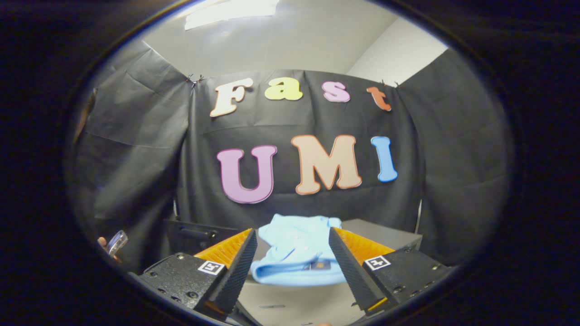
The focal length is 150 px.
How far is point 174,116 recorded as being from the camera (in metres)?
0.55

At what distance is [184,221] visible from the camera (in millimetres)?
544

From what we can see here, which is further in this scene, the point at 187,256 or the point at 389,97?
the point at 389,97

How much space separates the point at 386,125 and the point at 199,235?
112.5 centimetres

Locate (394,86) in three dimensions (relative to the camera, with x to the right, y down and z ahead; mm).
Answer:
(922, -861, 906)

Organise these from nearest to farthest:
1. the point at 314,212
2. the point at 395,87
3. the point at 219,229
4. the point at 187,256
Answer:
1. the point at 187,256
2. the point at 219,229
3. the point at 314,212
4. the point at 395,87

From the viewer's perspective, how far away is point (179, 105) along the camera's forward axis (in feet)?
1.90

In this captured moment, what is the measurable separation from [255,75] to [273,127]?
1.510ft

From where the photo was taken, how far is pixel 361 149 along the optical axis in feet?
2.28

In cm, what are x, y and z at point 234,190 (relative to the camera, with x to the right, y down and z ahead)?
(-27.2, 11.5, 63.8)

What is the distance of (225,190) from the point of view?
2.085 feet

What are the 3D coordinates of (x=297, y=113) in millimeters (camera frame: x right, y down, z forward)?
(18, -314, 691)

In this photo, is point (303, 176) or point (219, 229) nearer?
point (219, 229)

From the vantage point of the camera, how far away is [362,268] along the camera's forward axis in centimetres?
6.5

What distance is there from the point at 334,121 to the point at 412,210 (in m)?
0.76

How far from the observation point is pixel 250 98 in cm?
68.5

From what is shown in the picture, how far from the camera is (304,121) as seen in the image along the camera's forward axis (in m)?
0.69

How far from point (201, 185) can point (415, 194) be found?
1.19 metres

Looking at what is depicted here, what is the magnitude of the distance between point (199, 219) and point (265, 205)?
1.181 ft

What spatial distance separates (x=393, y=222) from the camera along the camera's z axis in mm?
633

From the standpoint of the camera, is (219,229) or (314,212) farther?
(314,212)

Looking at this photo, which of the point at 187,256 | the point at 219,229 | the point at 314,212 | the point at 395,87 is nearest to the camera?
the point at 187,256

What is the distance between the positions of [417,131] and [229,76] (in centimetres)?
133.8
